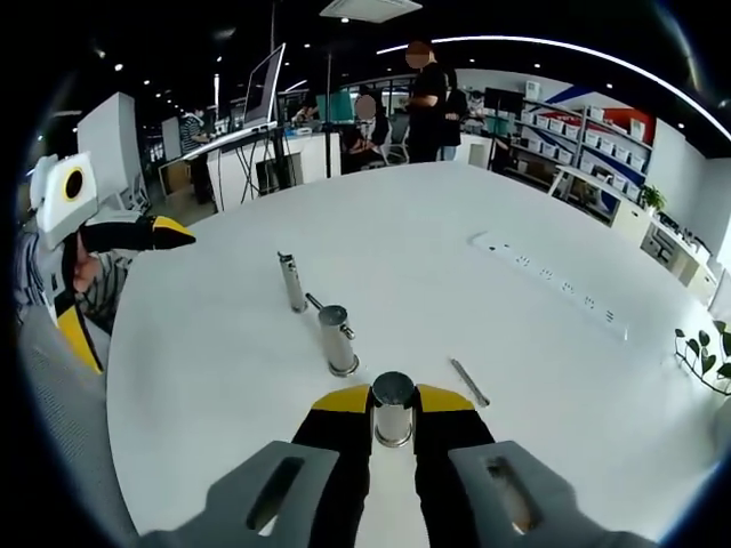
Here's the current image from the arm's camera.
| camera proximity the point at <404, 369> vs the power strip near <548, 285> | The point at <404, 369>. |
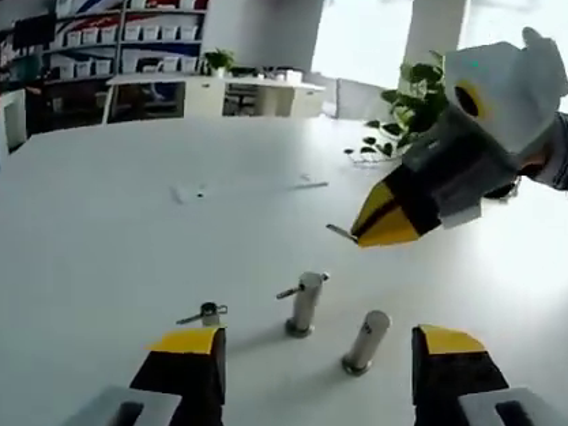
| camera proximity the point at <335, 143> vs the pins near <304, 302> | The pins near <304, 302>. |
